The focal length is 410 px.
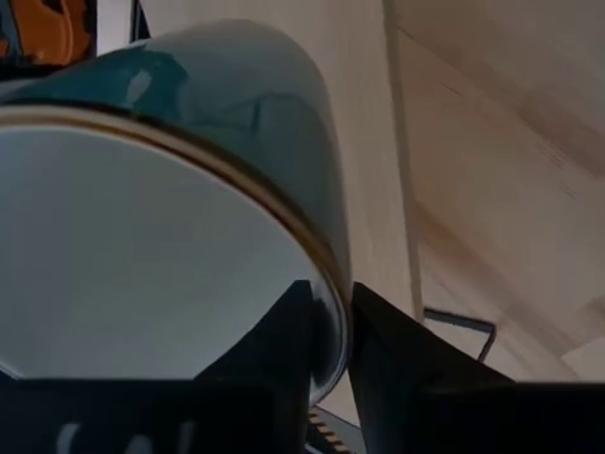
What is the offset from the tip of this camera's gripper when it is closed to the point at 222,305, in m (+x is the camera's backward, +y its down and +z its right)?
(-0.019, 0.005, -0.034)

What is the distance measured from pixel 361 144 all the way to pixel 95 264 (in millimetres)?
154

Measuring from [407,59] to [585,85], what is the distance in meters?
0.13

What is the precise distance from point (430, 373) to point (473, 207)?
317 mm

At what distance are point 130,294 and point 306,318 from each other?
7.1cm

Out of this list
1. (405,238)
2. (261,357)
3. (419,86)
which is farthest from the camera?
(419,86)

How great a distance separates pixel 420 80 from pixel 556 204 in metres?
0.14

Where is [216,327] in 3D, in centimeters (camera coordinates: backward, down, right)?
(-12.9, 3.2, -2.7)

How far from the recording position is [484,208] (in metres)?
0.34

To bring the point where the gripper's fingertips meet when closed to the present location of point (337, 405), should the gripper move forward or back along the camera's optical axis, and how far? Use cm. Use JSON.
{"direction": "forward", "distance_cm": 22.6}

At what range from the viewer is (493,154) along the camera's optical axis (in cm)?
32.2

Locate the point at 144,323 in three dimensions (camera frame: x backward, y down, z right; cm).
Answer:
(-12.7, 3.0, -5.0)

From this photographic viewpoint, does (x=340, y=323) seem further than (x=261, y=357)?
Yes

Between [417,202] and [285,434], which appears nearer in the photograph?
[285,434]

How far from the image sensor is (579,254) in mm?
308

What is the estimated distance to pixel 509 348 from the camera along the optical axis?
0.37m

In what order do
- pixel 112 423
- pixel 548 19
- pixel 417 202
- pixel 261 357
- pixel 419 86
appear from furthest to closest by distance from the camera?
1. pixel 417 202
2. pixel 419 86
3. pixel 548 19
4. pixel 261 357
5. pixel 112 423

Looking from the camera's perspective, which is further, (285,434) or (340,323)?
(340,323)

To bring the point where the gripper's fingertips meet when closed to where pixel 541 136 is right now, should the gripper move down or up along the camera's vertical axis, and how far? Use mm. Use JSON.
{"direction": "up", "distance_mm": 85}

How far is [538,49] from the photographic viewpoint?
0.913ft

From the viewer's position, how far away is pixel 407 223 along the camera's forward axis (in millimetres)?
229

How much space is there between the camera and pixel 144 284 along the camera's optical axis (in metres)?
0.13

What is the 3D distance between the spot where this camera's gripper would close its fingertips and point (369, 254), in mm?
148

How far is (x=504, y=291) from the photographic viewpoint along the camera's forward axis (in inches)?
14.11

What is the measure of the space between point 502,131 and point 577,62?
0.208 feet

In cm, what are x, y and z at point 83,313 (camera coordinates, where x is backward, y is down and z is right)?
(-12.4, 2.7, -6.8)

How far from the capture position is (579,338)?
12.98 inches
